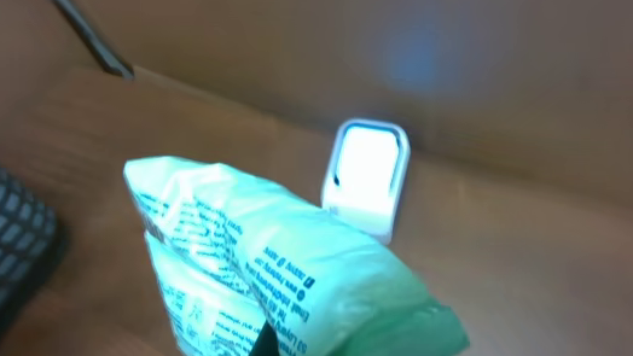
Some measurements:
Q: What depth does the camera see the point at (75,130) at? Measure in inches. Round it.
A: 29
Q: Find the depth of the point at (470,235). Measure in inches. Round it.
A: 19
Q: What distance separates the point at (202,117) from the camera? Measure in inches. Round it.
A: 27
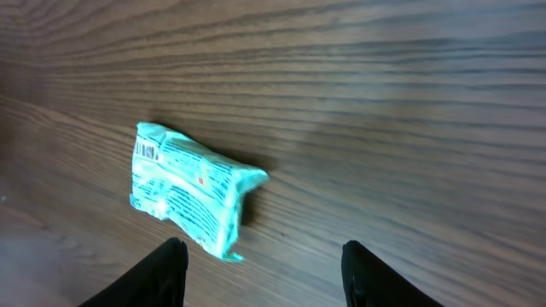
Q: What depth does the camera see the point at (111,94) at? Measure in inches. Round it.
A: 10
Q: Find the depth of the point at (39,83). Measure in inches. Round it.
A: 11
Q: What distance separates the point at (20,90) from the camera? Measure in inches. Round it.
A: 12
